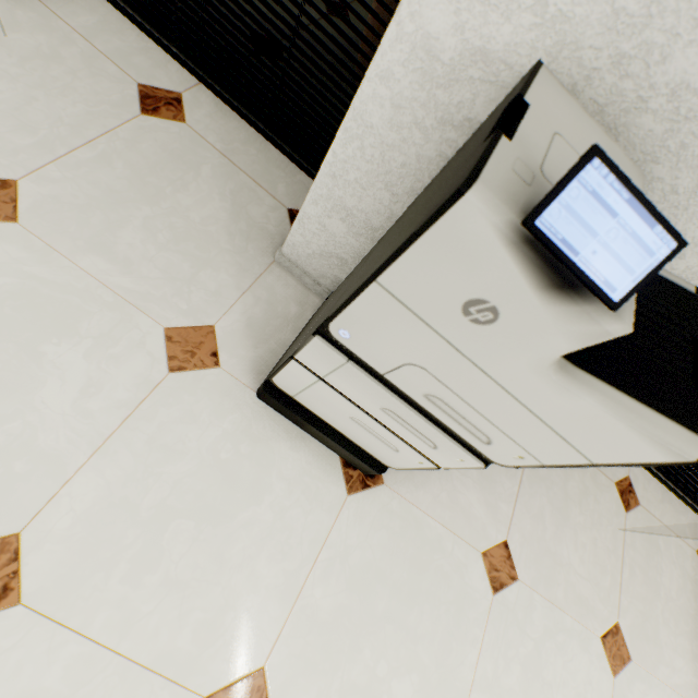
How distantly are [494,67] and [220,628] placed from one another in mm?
1515

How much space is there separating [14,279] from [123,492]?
2.32 ft

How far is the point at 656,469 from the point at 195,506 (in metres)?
2.57

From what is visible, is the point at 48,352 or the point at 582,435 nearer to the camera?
the point at 582,435

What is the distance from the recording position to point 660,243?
1.21 feet

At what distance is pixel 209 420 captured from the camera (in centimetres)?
115

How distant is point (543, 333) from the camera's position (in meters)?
0.46

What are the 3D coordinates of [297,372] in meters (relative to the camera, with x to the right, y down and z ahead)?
(-0.14, 0.06, 0.95)

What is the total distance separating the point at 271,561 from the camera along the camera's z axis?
110cm

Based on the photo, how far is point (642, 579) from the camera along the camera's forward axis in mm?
1801

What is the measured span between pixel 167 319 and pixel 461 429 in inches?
39.5

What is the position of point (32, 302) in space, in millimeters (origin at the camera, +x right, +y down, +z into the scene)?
(-942, -138, 1037)

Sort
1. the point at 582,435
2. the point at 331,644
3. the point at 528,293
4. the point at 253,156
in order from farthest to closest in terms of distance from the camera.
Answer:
the point at 253,156, the point at 331,644, the point at 582,435, the point at 528,293

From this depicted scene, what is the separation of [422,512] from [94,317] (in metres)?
1.35

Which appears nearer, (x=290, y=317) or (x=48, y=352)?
(x=48, y=352)

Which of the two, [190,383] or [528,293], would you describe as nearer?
[528,293]

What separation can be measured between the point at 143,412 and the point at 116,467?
16 centimetres

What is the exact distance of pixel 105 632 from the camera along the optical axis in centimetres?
89

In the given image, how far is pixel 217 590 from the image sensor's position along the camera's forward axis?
40.1 inches

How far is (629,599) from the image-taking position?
172 centimetres

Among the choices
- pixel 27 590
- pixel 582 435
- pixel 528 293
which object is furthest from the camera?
pixel 27 590

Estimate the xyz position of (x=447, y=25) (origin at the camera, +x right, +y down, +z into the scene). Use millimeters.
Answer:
(184, -601, 649)

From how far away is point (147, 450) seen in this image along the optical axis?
105 centimetres
